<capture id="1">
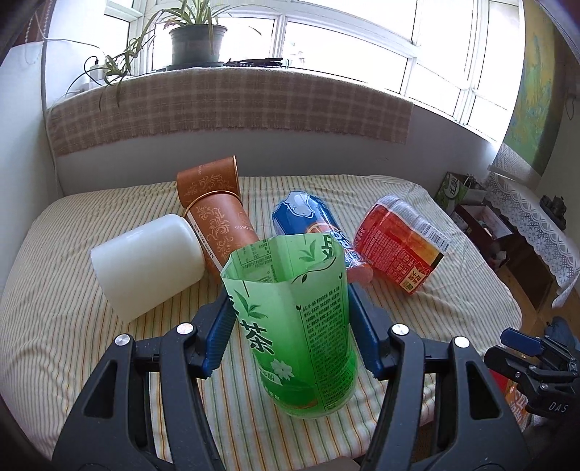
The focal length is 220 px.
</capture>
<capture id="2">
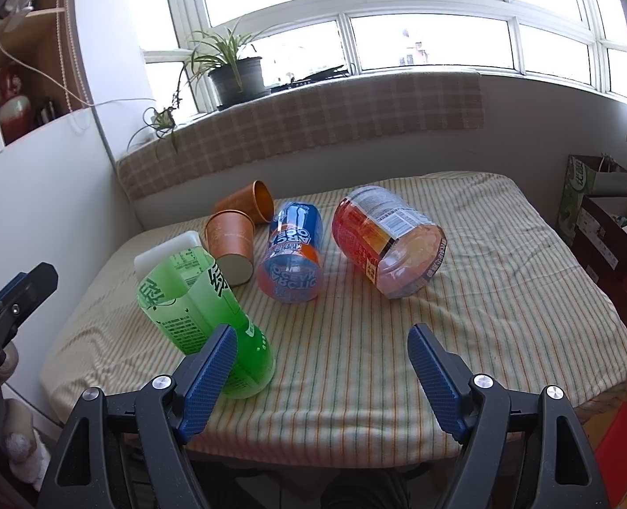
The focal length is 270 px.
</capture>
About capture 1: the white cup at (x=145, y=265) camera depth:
14.5 cm
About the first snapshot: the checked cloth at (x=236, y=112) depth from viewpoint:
39.4 cm
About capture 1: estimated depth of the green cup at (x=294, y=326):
8.4 cm
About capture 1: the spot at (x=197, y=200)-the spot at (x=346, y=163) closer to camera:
the spot at (x=197, y=200)
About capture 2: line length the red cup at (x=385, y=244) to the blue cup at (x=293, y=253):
8.4 cm
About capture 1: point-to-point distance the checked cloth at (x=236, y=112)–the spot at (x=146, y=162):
22.2 cm
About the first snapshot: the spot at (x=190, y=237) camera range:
17.5 cm
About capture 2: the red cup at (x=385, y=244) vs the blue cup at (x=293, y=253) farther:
the blue cup
